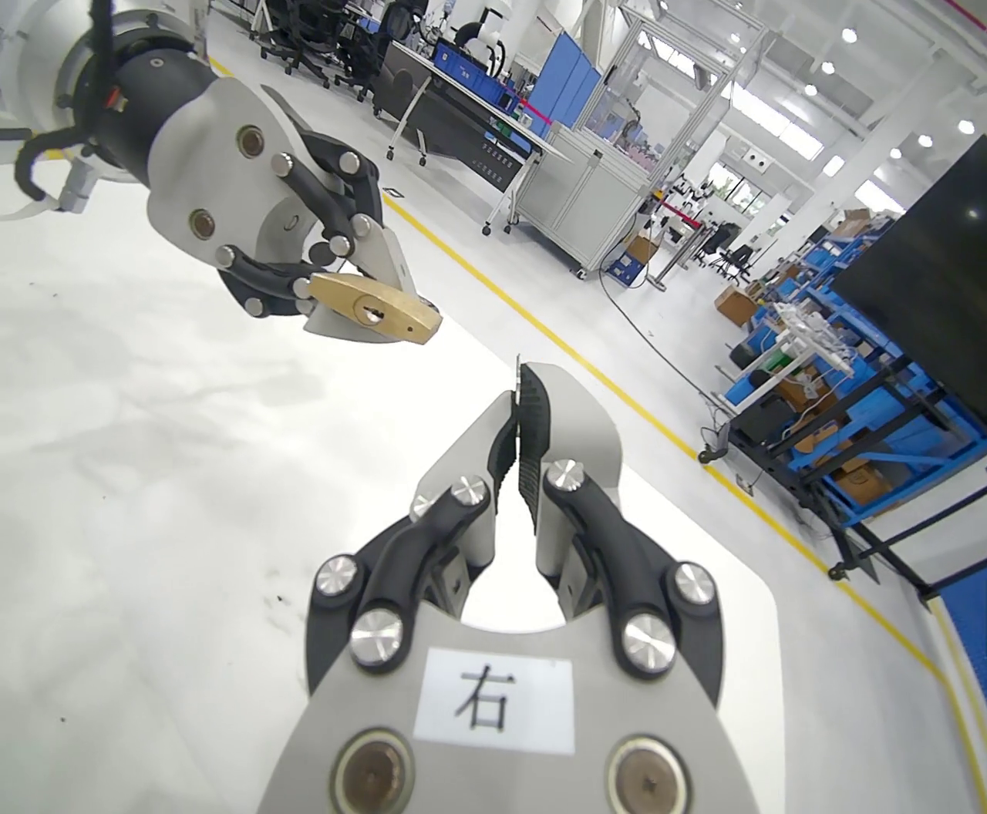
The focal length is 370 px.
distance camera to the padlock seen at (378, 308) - 0.14 meters.
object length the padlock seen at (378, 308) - 0.05 meters.
